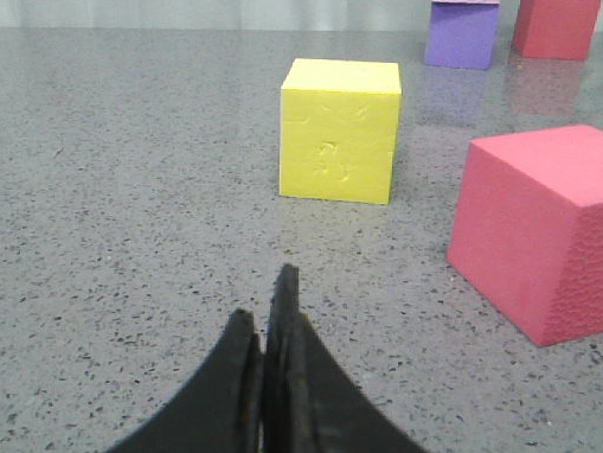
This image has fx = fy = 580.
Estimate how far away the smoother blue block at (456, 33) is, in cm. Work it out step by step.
Physical size ≈ 5.9 cm
Edge pixels: (429, 30), (494, 38)
Size in the image = √((494 - 429)² + (38 - 30)²) = 65 px
Depth = focal length × physical size / size in the image = 580 × 5.9 / 65 = 52.6 cm
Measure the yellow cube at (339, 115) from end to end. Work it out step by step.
Physical size ≈ 8.1 cm
Edge pixels: (335, 200), (342, 61)
Size in the image = √((342 - 335)² + (200 - 61)²) = 139 px
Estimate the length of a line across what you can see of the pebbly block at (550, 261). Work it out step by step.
Physical size ≈ 8.9 cm
Edge pixels: (550, 129), (550, 343)
Size in the image = 343 - 129 = 214 px
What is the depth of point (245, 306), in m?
0.235
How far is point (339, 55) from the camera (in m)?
0.610
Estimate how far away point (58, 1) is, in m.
0.701
